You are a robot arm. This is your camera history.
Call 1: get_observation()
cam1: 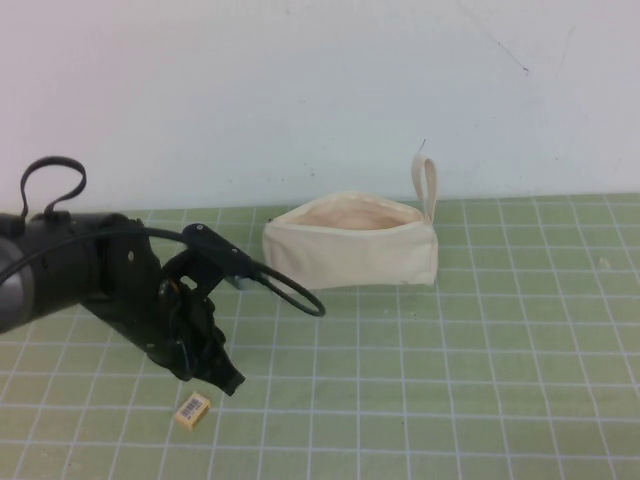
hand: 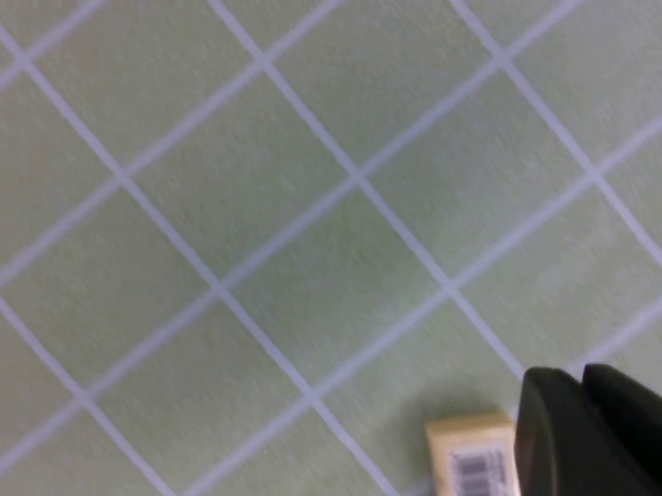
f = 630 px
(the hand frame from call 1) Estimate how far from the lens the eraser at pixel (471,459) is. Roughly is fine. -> 17 centimetres
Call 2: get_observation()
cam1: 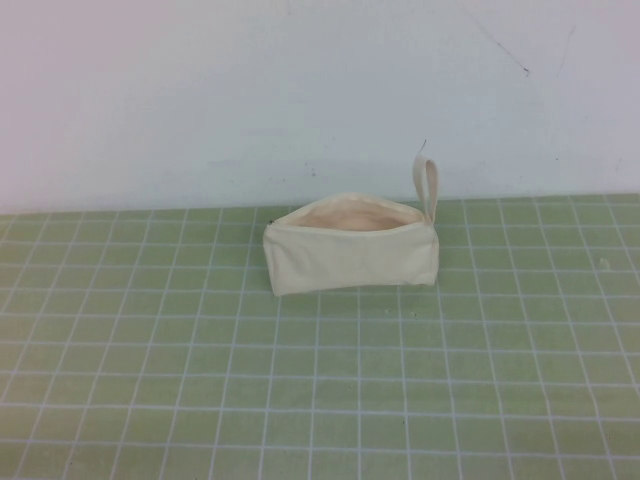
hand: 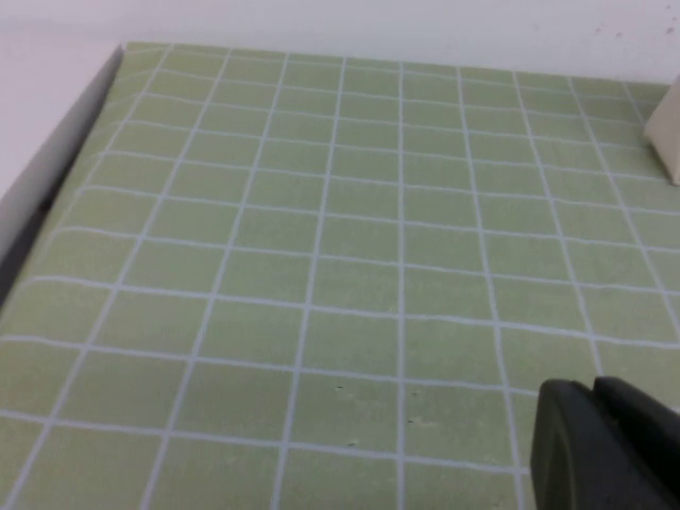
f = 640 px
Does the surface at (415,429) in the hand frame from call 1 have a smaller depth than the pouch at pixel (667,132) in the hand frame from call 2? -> yes
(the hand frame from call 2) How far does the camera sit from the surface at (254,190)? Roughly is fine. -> 39 centimetres
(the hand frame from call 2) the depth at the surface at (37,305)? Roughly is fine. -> 31 centimetres
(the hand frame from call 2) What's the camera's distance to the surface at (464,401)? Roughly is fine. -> 29 centimetres
